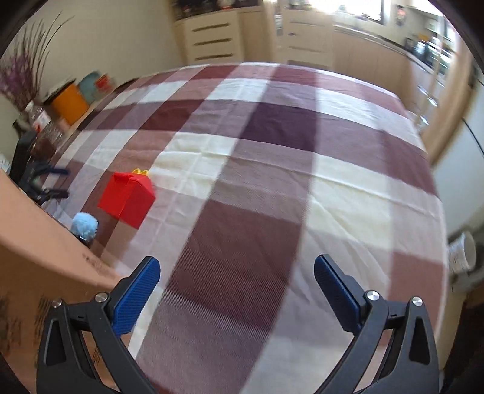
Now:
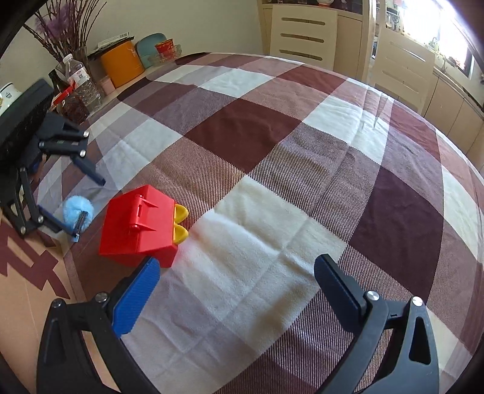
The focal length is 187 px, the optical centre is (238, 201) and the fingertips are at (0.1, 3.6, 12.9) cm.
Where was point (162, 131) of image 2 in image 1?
[124, 132]
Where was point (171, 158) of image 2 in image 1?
[134, 141]
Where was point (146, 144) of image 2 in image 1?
[115, 143]
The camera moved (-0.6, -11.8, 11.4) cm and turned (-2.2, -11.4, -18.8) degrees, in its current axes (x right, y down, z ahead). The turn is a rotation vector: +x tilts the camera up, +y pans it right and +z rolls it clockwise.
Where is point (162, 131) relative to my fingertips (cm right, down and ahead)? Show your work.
Match in image 1: (124, 132)
Lens distortion: too large to triangulate
Estimated depth ≈ 23.5 cm
Right of the camera ≈ -10.6 cm
Down from the camera ≈ -10.0 cm
Offset = (right, down, depth) - fingertips = (-10.6, -10.0, 23.5) - (0.1, 3.6, 12.9) = (-10.7, -13.6, 10.6) cm
Would the fingertips close on that exact spot? no
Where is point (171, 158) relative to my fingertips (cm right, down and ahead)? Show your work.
Match in image 1: (134, 141)
Lens distortion: too large to triangulate
Estimated depth ≈ 20.1 cm
Right of the camera ≈ -7.6 cm
Down from the camera ≈ -5.0 cm
Offset = (right, down, depth) - fingertips = (-7.6, -5.0, 20.1) - (0.1, 3.6, 12.9) = (-7.7, -8.6, 7.2) cm
Would the fingertips close on that exact spot? no
